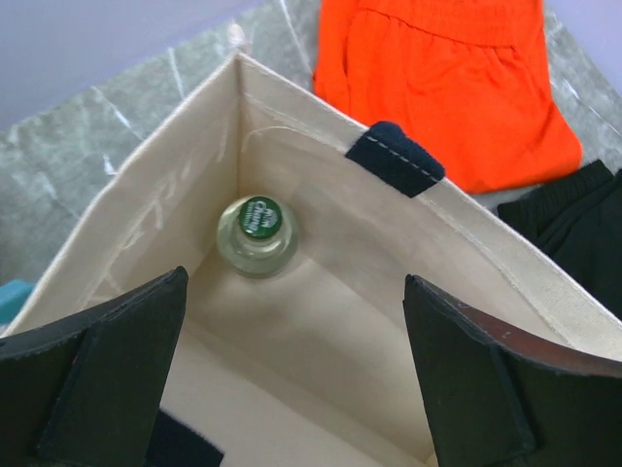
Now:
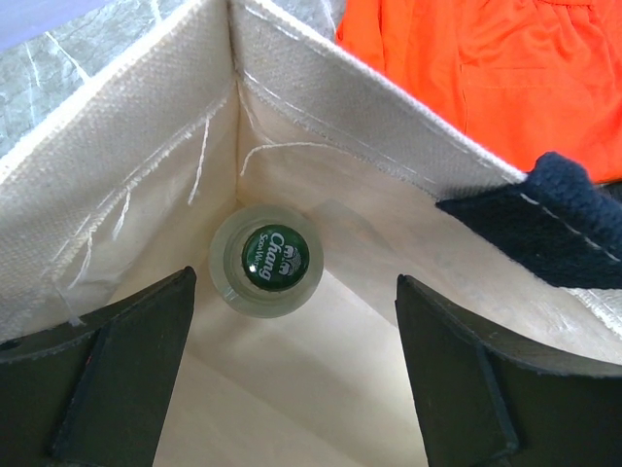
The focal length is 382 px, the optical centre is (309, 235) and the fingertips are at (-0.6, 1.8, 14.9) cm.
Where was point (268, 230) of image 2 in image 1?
[254, 199]
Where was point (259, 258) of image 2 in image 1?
[249, 217]
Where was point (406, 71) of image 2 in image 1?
[367, 102]
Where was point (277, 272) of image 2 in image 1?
[261, 226]
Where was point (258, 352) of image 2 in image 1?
[261, 324]
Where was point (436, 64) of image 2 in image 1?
[390, 97]
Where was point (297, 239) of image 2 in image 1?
[274, 205]
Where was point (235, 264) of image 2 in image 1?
[235, 230]
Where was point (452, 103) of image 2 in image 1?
[404, 125]
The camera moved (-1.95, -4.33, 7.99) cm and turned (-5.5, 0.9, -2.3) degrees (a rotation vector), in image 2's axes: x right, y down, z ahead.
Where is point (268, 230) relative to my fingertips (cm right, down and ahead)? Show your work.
Match in image 1: (254, 199)
Lens distortion: small
Without the rotation = (254, 199) rotated by (5.5, -0.9, 2.3) degrees = (249, 159)
Shift in y = 159 − 230 = -71 px
Pixels from centre = 159 − 235 = -76 px
Depth = (focal length × move down − pixels from centre × move ahead) ÷ shift = (382 × (-4.33) − (-76) × 7.99) ÷ (-71) = (-1654.06 − (-607.24)) ÷ (-71) = -1046.82 ÷ (-71) = 14.7 cm
Right of the camera = (x − centre x) × depth ÷ focal length = (268 − 309) × 14.7 ÷ 382 = -1.6 cm
Down from the camera = (y − centre y) × depth ÷ focal length = (230 − 235) × 14.7 ÷ 382 = -0.2 cm
From the fingertips = (right, down, depth) − fingertips = (-1.6, -0.2, 14.7) − (-0.6, 1.8, 14.9) = (-1.0, -2.0, -0.2) cm
Would the fingertips close on that exact spot? maybe
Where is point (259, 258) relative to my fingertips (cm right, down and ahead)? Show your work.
Match in image 1: (249, 217)
Lens distortion: small
Without the rotation = (249, 217) rotated by (5.5, -0.9, 2.3) degrees = (244, 177)
Shift in y = 177 − 258 = -81 px
Pixels from centre = 177 − 235 = -58 px
Depth = (focal length × move down − pixels from centre × move ahead) ÷ shift = (382 × (-4.33) − (-58) × 7.99) ÷ (-81) = (-1654.06 − (-463.42)) ÷ (-81) = -1190.64 ÷ (-81) = 14.7 cm
Right of the camera = (x − centre x) × depth ÷ focal length = (259 − 309) × 14.7 ÷ 382 = -1.9 cm
Down from the camera = (y − centre y) × depth ÷ focal length = (258 − 235) × 14.7 ÷ 382 = 0.9 cm
From the fingertips = (right, down, depth) − fingertips = (-1.9, 0.9, 14.7) − (-0.6, 1.8, 14.9) = (-1.3, -0.9, -0.2) cm
Would the fingertips close on that exact spot? maybe
